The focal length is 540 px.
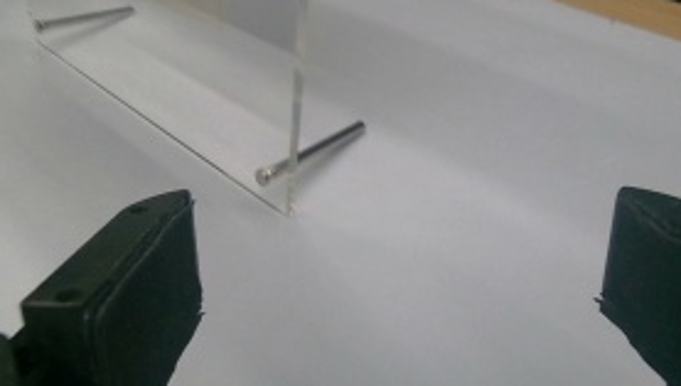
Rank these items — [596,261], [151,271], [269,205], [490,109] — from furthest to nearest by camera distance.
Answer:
[490,109], [269,205], [596,261], [151,271]

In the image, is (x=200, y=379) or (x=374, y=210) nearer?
(x=200, y=379)

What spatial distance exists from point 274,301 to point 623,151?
189mm

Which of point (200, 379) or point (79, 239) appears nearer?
point (200, 379)

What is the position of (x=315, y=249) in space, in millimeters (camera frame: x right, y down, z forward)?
(-10, 24, 228)

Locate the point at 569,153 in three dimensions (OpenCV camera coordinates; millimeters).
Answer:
(116, -20, 267)

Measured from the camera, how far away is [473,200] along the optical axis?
9.68 inches

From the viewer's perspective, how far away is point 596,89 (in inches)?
11.98

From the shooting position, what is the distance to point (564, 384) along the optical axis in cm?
18.3

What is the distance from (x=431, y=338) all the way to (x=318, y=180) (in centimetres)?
9.6

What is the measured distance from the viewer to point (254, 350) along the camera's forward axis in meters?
0.196

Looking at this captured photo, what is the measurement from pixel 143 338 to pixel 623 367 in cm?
17.4

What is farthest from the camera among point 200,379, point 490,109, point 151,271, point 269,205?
point 490,109

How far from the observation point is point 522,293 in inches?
8.25

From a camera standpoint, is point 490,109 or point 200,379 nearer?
point 200,379

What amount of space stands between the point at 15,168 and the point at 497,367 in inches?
9.62

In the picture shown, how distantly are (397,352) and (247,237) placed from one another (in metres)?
0.083

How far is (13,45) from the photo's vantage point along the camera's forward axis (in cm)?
35.8

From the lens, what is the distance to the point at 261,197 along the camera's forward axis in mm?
251

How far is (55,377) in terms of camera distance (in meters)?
0.065

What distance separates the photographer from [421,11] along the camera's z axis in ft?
1.236

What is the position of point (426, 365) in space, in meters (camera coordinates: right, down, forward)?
(0.031, 0.061, 0.189)
